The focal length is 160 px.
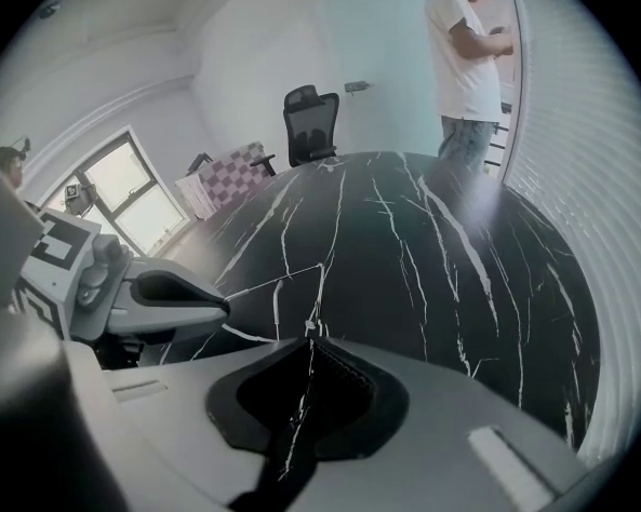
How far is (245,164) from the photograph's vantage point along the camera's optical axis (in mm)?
1149

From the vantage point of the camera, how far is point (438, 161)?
34.0 cm

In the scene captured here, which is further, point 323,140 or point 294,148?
point 294,148

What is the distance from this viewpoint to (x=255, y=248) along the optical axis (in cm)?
25.5

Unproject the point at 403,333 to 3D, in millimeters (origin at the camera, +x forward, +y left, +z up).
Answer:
(129, -75, -70)

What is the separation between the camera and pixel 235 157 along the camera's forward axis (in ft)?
3.439

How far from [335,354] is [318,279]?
4.42 inches

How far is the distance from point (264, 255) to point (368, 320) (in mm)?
173

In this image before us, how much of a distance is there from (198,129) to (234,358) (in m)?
3.154

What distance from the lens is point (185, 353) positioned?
15.1 cm

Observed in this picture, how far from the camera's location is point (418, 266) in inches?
6.66

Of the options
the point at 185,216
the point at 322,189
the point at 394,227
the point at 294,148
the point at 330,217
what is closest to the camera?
the point at 394,227

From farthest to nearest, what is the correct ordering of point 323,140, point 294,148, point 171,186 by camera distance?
point 171,186 > point 294,148 > point 323,140

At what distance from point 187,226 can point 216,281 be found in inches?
106.81

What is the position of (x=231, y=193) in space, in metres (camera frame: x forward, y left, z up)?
(1.129, 0.694, 0.491)

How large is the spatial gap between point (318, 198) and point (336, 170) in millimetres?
148

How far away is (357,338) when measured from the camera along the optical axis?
0.137 metres

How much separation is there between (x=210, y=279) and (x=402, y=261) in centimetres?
28.3

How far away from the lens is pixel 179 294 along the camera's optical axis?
13.8 cm

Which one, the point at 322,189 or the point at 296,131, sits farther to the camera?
the point at 296,131

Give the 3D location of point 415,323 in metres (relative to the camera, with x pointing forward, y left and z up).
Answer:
(0.132, -0.088, -0.062)

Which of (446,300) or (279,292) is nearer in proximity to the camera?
(446,300)

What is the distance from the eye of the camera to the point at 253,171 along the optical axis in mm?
1227
